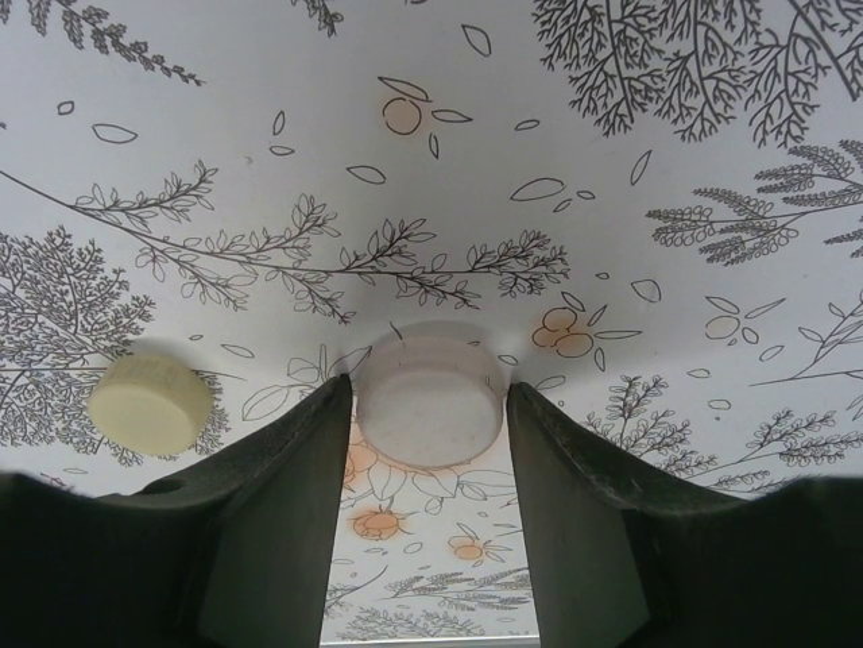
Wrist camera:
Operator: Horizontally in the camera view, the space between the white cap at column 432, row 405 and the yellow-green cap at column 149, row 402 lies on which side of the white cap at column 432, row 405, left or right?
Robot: Left.
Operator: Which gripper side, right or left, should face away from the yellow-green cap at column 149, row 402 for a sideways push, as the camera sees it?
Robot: Right.
